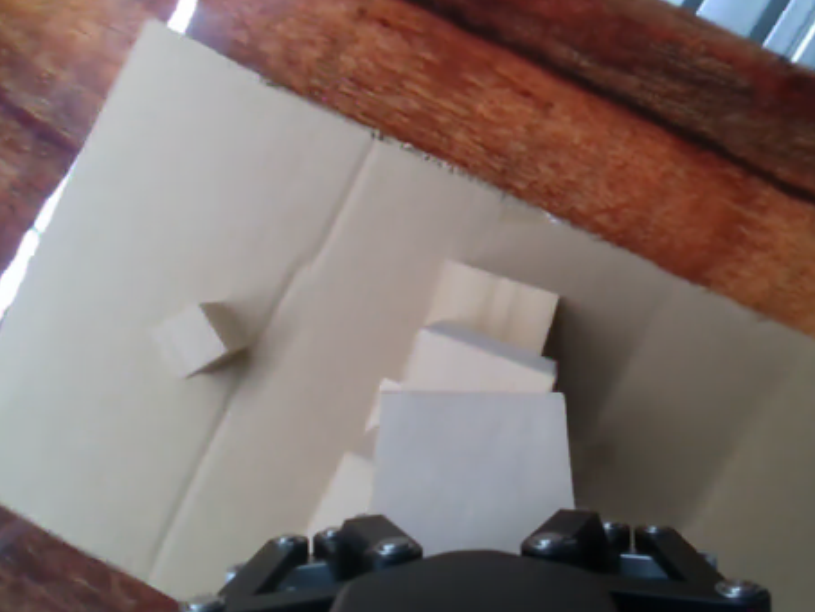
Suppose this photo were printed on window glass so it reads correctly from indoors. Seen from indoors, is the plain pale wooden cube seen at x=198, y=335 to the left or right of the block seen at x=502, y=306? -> left
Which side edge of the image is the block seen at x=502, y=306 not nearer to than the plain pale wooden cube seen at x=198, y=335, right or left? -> left
